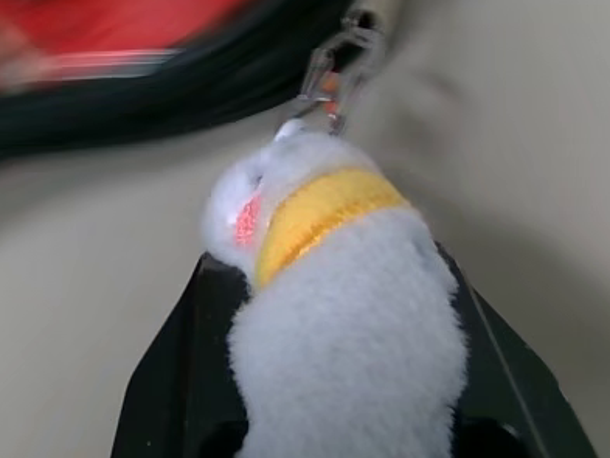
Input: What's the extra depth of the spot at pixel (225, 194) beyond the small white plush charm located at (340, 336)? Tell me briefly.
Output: by 2.4 cm
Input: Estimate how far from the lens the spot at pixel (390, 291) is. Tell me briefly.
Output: Roughly 6.4 cm from the viewpoint.
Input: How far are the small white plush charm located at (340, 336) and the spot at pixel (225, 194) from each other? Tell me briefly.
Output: Close to 3.2 cm.
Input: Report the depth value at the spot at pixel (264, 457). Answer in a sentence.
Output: That's 5.8 cm.
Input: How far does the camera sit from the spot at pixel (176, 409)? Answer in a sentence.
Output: The depth is 6.1 cm.
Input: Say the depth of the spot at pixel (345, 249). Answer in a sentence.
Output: It's about 6.6 cm away.
